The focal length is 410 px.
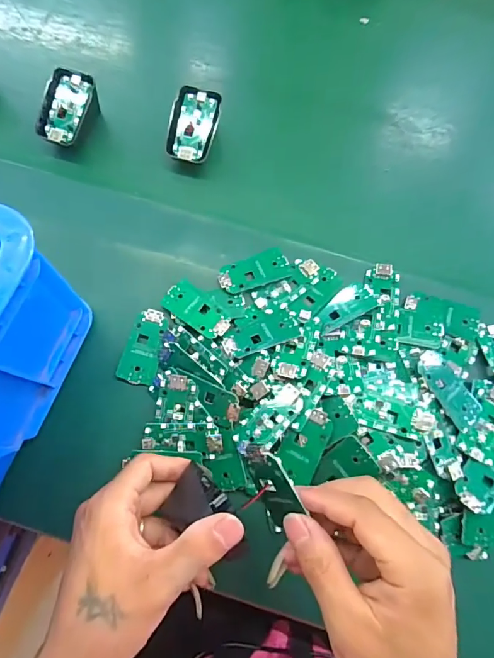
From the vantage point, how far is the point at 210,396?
0.337 m

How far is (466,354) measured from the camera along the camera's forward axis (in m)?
0.362

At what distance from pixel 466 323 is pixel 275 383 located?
0.177 meters

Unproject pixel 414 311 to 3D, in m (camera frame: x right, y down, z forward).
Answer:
(0.146, -0.016, 0.366)

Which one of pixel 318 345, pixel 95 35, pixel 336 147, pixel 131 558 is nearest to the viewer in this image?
pixel 131 558

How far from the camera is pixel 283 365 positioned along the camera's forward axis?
0.330 meters

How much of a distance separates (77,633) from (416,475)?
0.241 m

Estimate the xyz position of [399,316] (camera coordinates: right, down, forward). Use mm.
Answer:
(131, -11, 360)

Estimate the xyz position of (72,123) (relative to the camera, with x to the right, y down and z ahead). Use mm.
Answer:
(-168, -199, 393)

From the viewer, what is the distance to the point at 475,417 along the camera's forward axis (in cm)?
33.3

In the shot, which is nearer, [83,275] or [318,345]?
[318,345]

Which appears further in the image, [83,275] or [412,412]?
[83,275]

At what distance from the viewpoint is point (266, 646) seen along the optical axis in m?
0.377

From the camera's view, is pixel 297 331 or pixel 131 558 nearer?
pixel 131 558

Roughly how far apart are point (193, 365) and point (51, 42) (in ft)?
1.324

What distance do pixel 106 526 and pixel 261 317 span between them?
0.196 metres

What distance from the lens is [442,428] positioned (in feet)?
1.075

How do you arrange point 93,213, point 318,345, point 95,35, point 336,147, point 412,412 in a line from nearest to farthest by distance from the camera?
point 412,412
point 318,345
point 93,213
point 95,35
point 336,147

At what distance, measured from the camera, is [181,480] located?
288 millimetres

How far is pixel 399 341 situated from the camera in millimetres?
353

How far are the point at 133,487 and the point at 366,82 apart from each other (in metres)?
0.626

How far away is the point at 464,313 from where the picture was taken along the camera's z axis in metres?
0.367
